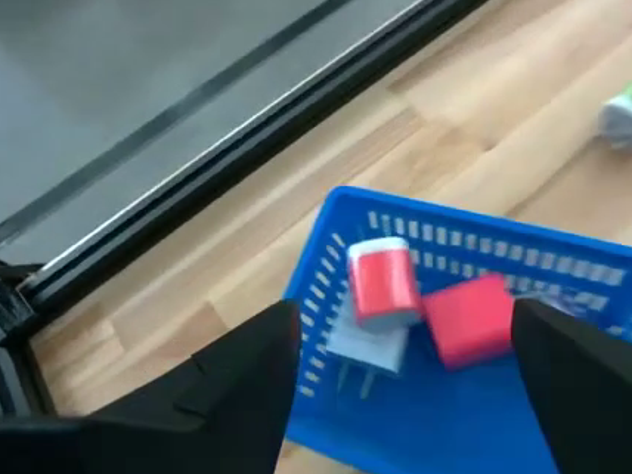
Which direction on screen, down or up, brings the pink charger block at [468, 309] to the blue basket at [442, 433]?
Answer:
down
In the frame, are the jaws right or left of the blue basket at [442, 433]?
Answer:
left
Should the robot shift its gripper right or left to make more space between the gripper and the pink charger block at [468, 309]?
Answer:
left
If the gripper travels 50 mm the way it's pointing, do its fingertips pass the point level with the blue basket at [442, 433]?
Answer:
no
